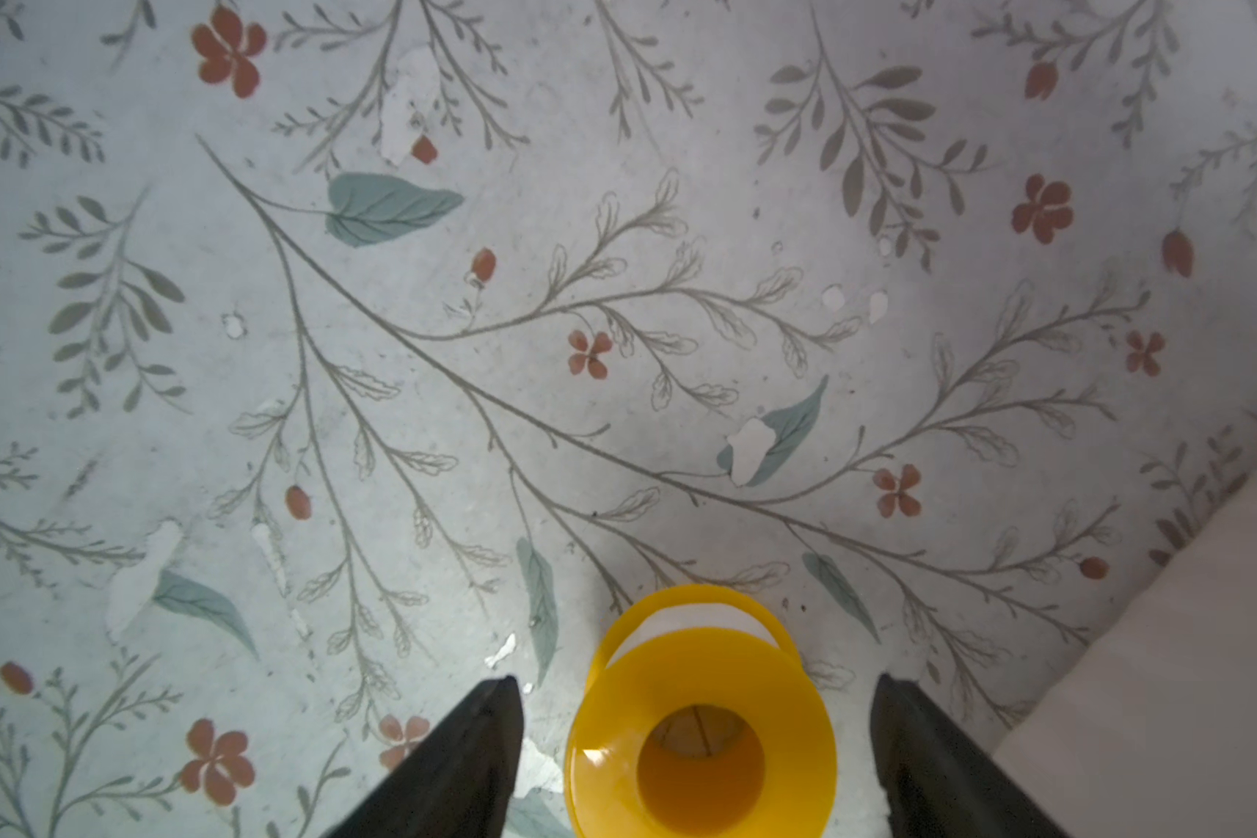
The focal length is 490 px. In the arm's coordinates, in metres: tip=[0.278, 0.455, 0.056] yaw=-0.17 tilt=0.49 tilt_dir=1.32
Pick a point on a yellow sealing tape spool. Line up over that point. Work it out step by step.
Yellow sealing tape spool: pixel (722, 814)
Where the gripper would land: (694, 690)
Error right in the picture ≈ 0.006 m
Error up in the picture ≈ -0.029 m
Picture right, in the arm's axes = (cos(yaw), sin(yaw)) = (cos(-0.17), sin(-0.17)) = (0.986, -0.169)
Picture up, in the arm's axes = (-sin(yaw), cos(yaw)) = (0.169, 0.986)
Move = error right · picture right + error up · picture up = 0.006 · (0.986, -0.169) + (-0.029) · (0.169, 0.986) = (0.001, -0.030) m
Goal = tip + move = (0.278, 0.455) + (0.001, -0.030) = (0.279, 0.425) m
Length of the move = √(0.001² + (-0.030)²) = 0.030 m
Lined up before the move (within 0.02 m)? 0.030 ≥ 0.02, so no
